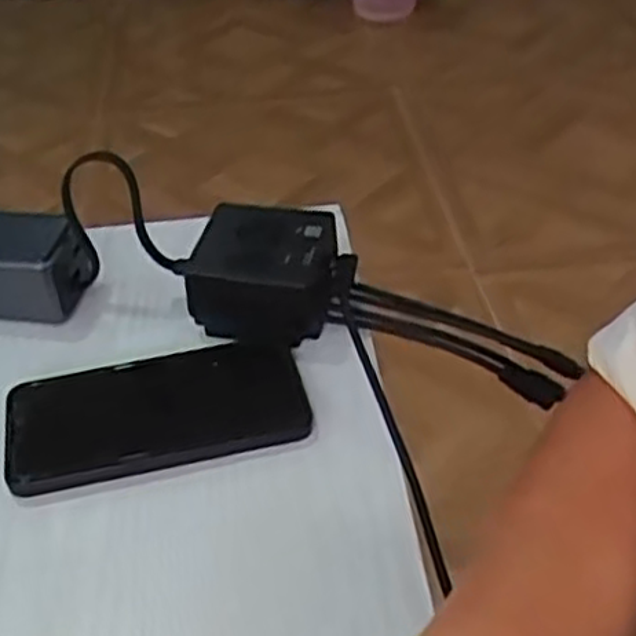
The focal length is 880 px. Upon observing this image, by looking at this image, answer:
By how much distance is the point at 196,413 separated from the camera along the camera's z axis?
0.47m

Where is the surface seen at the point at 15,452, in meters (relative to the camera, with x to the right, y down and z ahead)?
(-0.154, 0.069, 0.447)

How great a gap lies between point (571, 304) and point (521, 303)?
101mm

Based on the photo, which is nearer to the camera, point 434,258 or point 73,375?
point 73,375

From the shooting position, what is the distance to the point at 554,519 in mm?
358

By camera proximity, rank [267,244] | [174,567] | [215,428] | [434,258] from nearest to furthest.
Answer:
[174,567]
[215,428]
[267,244]
[434,258]

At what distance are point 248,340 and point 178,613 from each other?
6.87 inches

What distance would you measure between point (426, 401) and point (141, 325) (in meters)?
1.06

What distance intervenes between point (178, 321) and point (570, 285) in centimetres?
132.7

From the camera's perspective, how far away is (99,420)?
18.35 inches

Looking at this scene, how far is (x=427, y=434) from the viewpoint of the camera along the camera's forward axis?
1552mm

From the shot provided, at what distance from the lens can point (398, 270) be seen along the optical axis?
1925 millimetres

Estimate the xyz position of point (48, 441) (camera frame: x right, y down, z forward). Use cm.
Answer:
(-13.9, 6.4, 45.3)

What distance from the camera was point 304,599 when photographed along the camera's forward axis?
0.39 meters

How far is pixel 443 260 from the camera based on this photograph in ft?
6.42

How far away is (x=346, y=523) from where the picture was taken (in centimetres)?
42.2

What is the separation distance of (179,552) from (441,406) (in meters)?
1.18

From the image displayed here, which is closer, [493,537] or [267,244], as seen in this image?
[493,537]

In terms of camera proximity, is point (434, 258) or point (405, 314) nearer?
point (405, 314)

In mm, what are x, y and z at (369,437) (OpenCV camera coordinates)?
(26, 61, 460)

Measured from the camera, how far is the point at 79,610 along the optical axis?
39.1cm

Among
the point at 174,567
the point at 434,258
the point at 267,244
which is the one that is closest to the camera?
the point at 174,567

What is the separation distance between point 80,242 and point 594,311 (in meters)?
1.33
